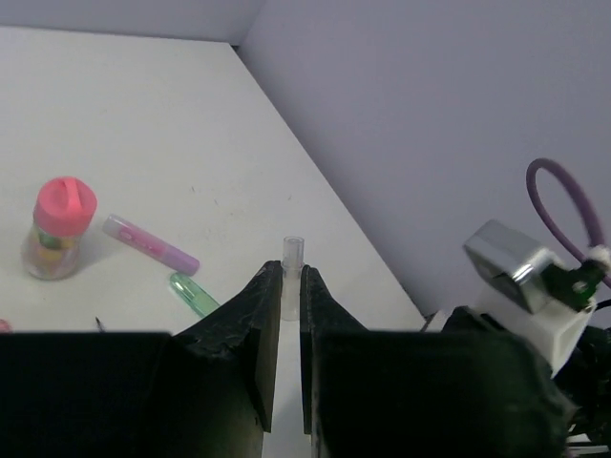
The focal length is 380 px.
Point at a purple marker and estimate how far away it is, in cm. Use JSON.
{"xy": [151, 244], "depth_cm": 43.9}
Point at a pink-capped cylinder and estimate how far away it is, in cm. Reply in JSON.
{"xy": [60, 228], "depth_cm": 30.2}
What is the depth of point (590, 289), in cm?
18.4
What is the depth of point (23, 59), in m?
0.479
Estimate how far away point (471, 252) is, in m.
0.207
